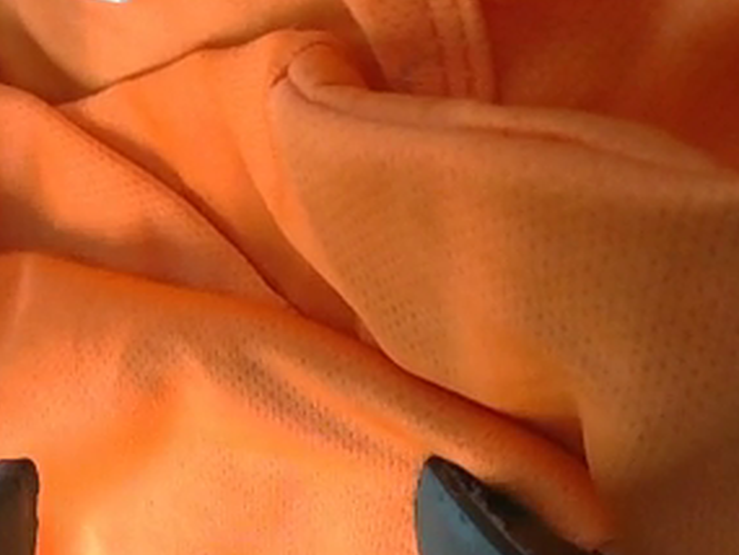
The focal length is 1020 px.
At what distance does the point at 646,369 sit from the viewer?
0.107 metres

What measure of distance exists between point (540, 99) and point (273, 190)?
0.047 meters

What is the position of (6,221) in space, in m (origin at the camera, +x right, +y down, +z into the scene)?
(-0.069, -0.011, 0.188)

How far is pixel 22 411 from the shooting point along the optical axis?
181mm

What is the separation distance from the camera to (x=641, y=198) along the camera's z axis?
10.1 centimetres

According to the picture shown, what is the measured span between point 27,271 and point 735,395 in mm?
124

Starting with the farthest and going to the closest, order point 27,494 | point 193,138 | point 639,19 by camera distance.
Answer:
point 193,138 → point 27,494 → point 639,19

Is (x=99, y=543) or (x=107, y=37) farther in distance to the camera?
(x=99, y=543)

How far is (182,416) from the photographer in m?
0.164

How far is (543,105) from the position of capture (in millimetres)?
116

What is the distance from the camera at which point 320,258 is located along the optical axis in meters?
0.144

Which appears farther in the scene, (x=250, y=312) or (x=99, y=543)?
(x=99, y=543)

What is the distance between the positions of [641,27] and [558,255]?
0.078ft

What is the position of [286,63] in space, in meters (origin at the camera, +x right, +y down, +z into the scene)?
(-0.011, -0.028, 0.134)

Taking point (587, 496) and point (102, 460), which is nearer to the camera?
point (587, 496)

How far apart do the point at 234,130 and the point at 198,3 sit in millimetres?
19

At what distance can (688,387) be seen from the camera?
105 mm

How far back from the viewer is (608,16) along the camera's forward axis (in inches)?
4.23

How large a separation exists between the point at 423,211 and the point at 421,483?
42 millimetres

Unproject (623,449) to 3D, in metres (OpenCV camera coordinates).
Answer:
(0.027, 0.019, 0.112)

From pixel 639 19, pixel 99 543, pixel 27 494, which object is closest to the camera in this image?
pixel 639 19

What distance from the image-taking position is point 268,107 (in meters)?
0.139

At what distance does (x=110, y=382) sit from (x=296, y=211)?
0.049 m
